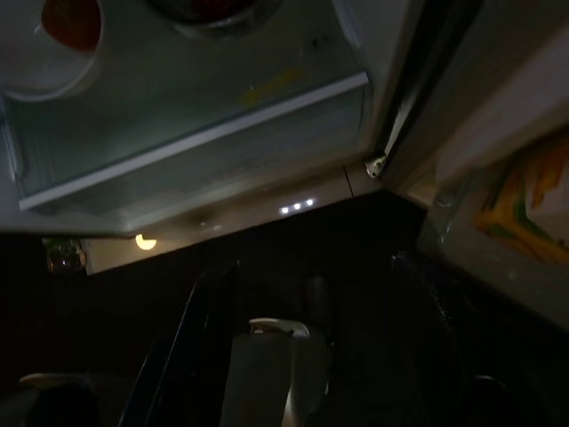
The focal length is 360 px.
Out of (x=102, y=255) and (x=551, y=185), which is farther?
(x=102, y=255)

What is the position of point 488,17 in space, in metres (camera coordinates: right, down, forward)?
(0.082, -0.077, 0.143)

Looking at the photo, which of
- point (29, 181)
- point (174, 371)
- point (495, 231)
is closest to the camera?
point (174, 371)

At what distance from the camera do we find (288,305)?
687 mm

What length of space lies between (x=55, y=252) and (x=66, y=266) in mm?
37

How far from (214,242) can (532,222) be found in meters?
0.595

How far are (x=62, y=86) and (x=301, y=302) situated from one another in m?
0.515

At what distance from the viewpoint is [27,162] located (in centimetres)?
42.5

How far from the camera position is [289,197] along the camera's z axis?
0.714m

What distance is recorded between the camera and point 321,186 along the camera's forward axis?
27.91 inches

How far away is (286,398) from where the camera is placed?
0.321 meters

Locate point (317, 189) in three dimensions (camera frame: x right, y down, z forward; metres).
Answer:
(0.065, -0.038, 0.709)

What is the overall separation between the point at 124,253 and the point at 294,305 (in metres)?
0.375

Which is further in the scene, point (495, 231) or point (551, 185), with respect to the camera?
point (495, 231)

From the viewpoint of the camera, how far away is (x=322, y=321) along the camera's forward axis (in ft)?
2.170

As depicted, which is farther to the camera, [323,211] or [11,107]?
[323,211]

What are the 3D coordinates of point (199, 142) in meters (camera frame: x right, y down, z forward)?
(-0.087, -0.067, 0.363)

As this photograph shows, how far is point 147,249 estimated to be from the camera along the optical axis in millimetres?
744

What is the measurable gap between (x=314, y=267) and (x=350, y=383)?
8.58 inches

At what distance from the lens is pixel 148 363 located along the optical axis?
6.8 cm

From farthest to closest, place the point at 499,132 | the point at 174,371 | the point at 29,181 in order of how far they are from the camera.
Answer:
the point at 29,181, the point at 499,132, the point at 174,371

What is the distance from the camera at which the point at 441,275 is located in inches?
3.50

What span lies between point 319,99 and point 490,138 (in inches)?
7.37
